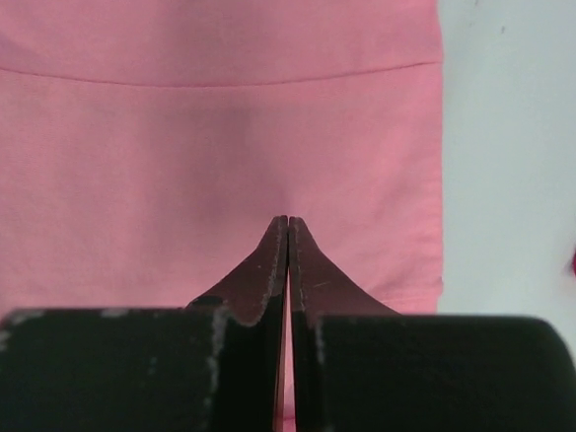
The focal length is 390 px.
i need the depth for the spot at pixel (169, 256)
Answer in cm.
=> 15.6 centimetres
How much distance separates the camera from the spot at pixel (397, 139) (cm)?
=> 16.6 centimetres
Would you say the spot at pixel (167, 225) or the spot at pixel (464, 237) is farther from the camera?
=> the spot at pixel (464, 237)
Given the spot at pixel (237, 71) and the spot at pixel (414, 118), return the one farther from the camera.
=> the spot at pixel (414, 118)
